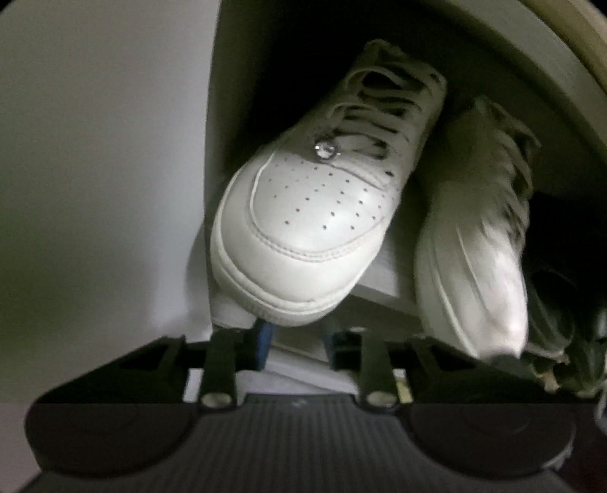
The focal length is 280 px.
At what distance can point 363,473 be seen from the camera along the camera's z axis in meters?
0.04

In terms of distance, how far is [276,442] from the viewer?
0.05 m

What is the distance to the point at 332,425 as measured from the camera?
53mm

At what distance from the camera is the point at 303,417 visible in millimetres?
55

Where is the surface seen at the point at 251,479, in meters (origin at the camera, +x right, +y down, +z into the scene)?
(-0.009, 0.040, 0.038)

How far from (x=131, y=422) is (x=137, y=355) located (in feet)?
0.10

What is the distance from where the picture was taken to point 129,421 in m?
0.05

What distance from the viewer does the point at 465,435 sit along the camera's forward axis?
42 mm

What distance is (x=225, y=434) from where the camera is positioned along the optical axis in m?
0.05

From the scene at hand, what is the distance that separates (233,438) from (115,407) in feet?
0.10

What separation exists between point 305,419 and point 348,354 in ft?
0.17

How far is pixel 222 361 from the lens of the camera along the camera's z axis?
8.1 cm

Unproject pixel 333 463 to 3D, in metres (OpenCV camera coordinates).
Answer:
(0.006, 0.040, 0.042)

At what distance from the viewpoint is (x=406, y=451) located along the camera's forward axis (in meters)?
0.04

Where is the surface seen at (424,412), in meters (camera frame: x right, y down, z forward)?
(0.028, 0.036, 0.052)

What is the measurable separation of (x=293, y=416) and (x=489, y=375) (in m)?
0.05

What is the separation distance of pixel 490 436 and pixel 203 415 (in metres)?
0.07
